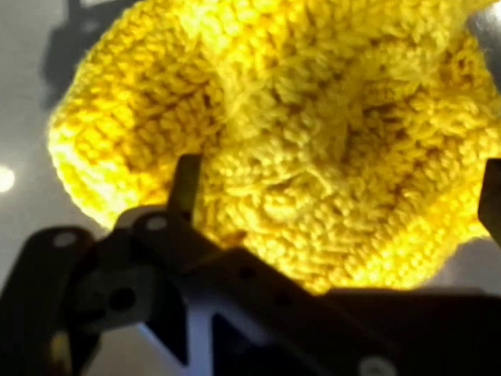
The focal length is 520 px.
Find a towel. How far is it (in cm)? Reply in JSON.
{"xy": [320, 79], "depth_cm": 16.2}
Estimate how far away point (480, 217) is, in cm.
16.3
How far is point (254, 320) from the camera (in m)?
0.08
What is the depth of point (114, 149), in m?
0.17
